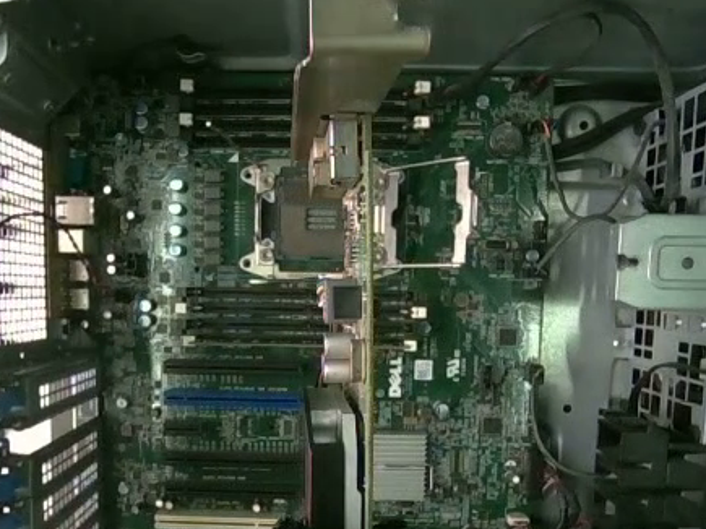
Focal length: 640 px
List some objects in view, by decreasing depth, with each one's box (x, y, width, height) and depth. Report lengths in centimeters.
1. silver heatsink: [372, 432, 55, 69]; 41.8 cm
2. black cable: [552, 104, 107, 58]; 40.8 cm
3. black cable: [440, 6, 164, 93]; 38.1 cm

